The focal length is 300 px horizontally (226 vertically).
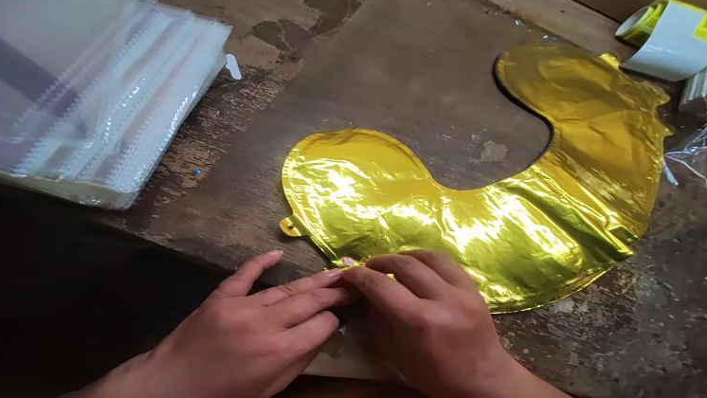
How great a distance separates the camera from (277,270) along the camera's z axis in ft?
0.68

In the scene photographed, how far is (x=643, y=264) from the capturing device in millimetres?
302

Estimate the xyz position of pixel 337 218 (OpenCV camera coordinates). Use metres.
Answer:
(-0.013, 0.021, 0.237)

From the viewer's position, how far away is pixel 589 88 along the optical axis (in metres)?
0.39

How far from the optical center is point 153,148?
20.4cm

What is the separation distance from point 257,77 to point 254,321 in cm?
27.3

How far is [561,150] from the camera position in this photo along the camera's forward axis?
0.34 meters

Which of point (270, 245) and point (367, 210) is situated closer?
point (270, 245)

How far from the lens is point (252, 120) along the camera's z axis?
275 mm

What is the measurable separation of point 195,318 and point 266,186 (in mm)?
139

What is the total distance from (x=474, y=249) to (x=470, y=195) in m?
0.06

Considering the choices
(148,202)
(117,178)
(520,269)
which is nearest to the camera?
(117,178)

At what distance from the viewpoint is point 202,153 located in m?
0.24

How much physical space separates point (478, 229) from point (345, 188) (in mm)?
123

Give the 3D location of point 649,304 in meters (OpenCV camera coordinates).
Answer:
(0.276, 0.132, 0.278)

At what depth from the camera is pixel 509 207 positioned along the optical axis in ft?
0.92

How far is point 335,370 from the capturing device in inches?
7.75

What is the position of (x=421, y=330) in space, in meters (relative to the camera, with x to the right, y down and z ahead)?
(0.036, 0.090, 0.142)

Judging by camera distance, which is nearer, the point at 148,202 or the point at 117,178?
the point at 117,178

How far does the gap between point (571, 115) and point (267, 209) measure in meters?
0.34

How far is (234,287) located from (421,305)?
11.3 cm

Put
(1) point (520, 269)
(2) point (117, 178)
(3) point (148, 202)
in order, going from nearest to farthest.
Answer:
(2) point (117, 178) → (3) point (148, 202) → (1) point (520, 269)

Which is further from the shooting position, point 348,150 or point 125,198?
point 348,150
